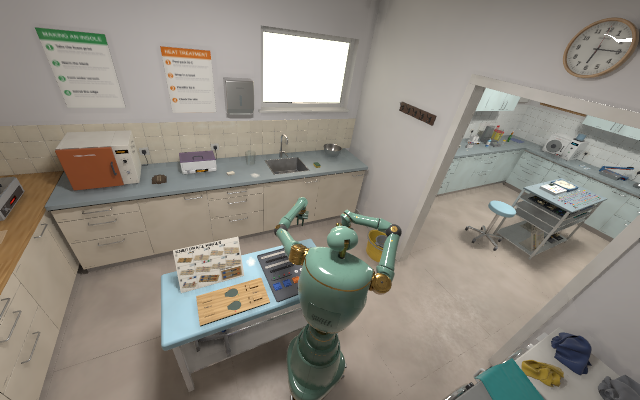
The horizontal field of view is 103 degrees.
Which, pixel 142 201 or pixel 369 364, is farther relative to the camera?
pixel 142 201

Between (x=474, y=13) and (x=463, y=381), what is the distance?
308.0cm

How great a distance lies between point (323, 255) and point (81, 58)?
8.446ft

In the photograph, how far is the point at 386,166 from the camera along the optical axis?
10.713 ft

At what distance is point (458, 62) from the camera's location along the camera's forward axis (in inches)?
88.35

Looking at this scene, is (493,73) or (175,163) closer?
(493,73)

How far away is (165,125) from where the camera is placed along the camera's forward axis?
266.4 centimetres

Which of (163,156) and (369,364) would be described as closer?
(369,364)

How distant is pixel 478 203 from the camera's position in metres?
4.864

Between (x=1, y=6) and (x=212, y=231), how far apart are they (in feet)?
7.557

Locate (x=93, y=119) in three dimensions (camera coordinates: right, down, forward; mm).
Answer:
(-2096, -745, 2382)

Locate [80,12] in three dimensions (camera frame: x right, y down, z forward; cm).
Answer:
(-185.0, -144.9, 198.8)

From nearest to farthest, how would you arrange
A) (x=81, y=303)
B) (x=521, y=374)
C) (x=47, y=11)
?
1. (x=521, y=374)
2. (x=47, y=11)
3. (x=81, y=303)

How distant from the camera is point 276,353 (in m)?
2.226

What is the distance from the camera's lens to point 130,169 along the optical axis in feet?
7.773

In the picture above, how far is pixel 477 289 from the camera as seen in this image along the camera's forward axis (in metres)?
3.114

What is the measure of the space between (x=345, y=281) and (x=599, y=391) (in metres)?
1.648

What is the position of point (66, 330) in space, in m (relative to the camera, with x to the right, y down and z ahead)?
(-2.129, 1.096, 2.161)

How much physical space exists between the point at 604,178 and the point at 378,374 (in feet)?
16.583

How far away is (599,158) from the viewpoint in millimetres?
4671

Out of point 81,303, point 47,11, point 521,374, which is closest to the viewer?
point 521,374

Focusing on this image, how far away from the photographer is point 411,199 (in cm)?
297.6

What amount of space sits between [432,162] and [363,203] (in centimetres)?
136.8
